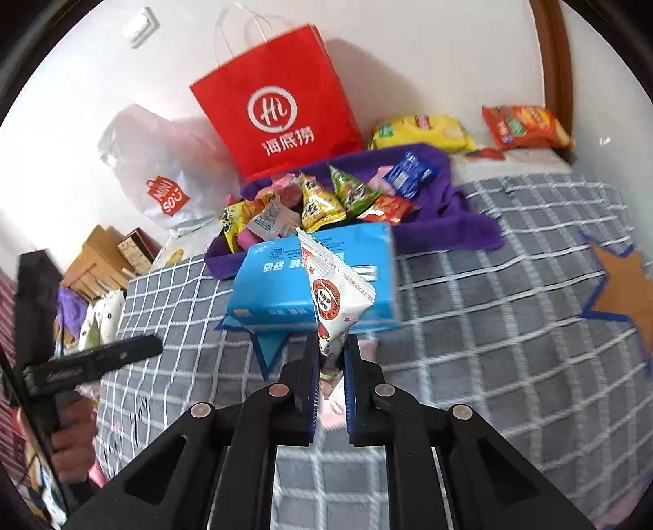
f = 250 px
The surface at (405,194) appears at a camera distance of 12 inches.
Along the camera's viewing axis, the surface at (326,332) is 4 inches out.
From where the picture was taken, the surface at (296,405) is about 3 inches away.
